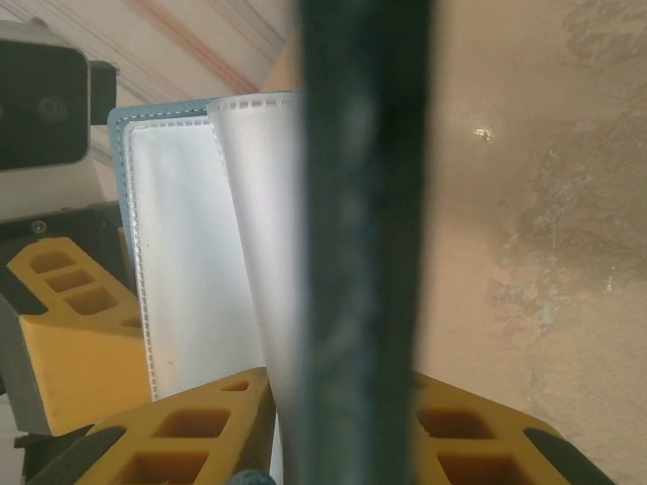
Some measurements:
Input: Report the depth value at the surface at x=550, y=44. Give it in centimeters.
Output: 35.1
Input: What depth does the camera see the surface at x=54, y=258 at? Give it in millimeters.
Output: 122
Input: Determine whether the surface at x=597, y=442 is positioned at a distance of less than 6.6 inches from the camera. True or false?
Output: false
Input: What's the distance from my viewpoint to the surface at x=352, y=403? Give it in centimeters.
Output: 6.5
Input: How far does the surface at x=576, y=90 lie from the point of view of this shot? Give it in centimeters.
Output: 32.0
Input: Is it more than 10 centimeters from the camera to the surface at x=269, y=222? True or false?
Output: false
